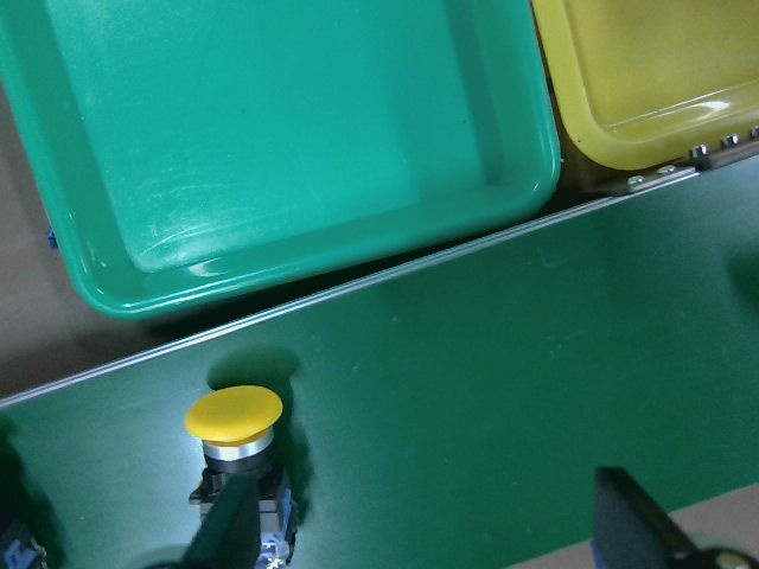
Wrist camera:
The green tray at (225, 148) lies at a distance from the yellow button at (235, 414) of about 0.143 m.
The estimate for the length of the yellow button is 0.039 m.
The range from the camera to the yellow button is 0.225 m.
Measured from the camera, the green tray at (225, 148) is 0.291 m away.
